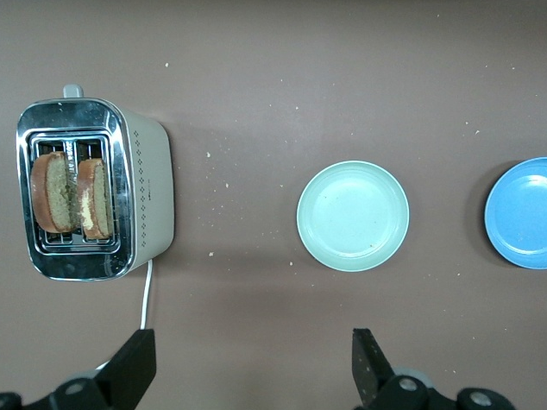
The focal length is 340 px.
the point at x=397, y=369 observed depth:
63.4 cm
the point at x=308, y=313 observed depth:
63.2 cm
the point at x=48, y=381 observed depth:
67.0 cm
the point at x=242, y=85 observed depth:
60.1 cm
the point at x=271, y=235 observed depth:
62.3 cm
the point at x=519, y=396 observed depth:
62.7 cm
